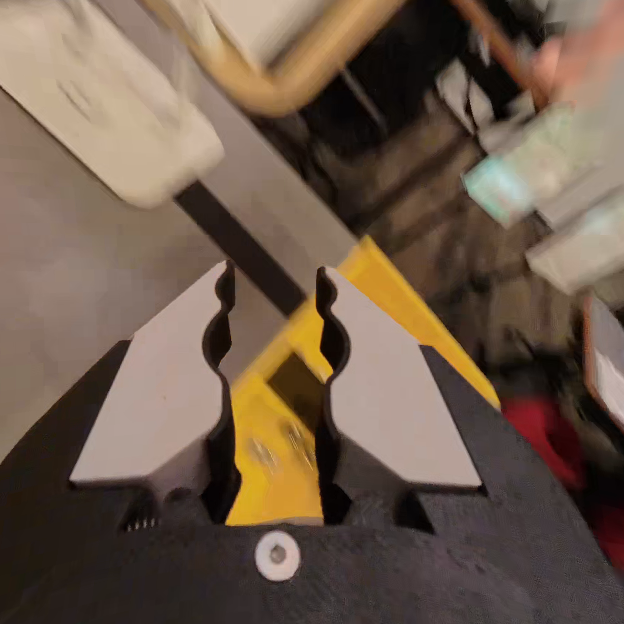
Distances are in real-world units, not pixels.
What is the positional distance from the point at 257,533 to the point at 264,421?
31.2cm

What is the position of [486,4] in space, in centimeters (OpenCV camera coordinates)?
(51.9, -94.0, 116.0)

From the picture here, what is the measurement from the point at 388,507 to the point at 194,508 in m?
0.034

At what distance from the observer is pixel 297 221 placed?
0.481m

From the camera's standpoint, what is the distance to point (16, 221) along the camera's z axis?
0.922ft

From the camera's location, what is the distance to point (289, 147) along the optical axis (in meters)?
2.146

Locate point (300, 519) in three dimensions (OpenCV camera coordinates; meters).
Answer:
(-0.014, 0.190, 0.340)

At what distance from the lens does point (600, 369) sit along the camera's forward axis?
194.6 centimetres

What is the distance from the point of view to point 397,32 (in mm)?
1691

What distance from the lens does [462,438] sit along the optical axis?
0.074 metres

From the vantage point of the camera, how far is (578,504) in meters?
2.776

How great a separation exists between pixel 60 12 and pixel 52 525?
1.751ft

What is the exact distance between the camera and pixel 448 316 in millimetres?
2680

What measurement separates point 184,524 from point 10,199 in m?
0.356

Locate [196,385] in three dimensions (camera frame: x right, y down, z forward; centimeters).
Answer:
(-2.6, 1.6, 7.9)

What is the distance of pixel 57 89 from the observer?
0.335 metres

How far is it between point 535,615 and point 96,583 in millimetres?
55

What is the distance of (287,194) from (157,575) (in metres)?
0.482
